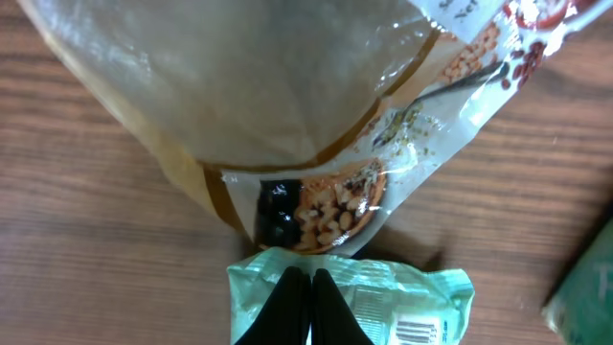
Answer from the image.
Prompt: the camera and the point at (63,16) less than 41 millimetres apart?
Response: no

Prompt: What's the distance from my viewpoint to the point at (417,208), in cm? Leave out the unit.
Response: 10.8

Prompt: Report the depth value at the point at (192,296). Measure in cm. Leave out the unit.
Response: 13.2

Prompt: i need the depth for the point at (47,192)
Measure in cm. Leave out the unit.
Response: 11.4

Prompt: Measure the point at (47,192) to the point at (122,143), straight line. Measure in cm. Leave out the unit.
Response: 3.9

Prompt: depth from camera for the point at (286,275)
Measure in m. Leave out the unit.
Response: 0.085

